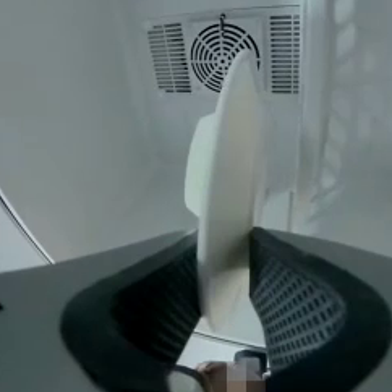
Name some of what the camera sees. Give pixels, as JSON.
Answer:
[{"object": "plate", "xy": [228, 170]}]

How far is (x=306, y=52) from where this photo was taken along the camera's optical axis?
192 millimetres

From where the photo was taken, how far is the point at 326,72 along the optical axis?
19.8 cm

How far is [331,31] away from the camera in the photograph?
0.169 meters

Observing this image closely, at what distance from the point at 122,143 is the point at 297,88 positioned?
218mm

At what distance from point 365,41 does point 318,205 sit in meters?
0.193

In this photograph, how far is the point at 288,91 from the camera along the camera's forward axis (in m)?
0.228

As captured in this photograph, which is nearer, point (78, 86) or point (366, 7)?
point (366, 7)

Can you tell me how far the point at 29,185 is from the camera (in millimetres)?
207

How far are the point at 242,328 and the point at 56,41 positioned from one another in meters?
0.302

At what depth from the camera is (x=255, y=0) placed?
0.174 metres

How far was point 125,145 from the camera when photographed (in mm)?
306

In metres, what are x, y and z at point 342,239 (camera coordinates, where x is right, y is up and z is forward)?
(0.152, -0.054, 0.242)

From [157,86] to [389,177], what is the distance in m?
0.314

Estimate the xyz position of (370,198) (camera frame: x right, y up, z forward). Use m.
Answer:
(0.206, -0.015, 0.258)

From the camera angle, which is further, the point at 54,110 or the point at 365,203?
the point at 365,203

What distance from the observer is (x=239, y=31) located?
0.198 m

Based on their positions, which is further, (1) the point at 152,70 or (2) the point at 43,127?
(1) the point at 152,70
